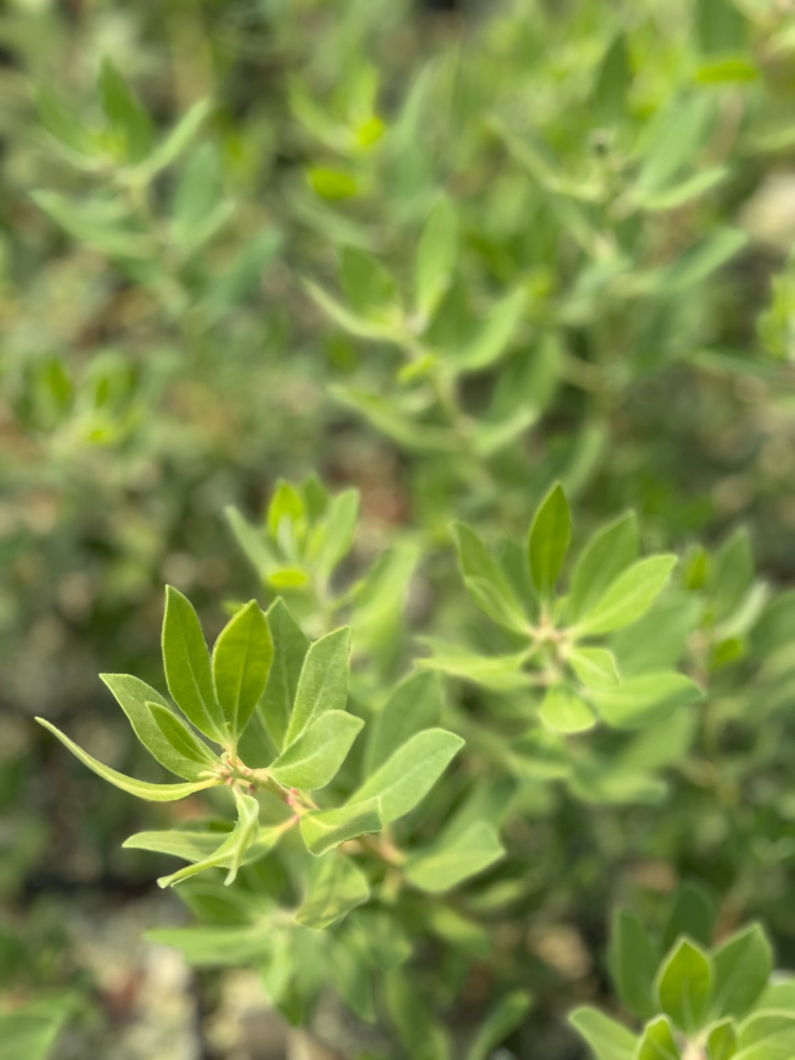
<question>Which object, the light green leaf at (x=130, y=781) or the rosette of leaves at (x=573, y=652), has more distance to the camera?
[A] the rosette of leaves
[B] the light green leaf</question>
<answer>[A] the rosette of leaves</answer>
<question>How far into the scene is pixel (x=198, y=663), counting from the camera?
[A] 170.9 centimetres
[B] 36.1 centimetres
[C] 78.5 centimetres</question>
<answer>[B] 36.1 centimetres</answer>
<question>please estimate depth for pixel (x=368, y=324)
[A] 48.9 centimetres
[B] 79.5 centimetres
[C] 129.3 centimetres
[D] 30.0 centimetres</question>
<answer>[A] 48.9 centimetres</answer>
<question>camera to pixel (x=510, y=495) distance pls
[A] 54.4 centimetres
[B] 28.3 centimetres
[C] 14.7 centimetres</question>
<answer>[A] 54.4 centimetres</answer>
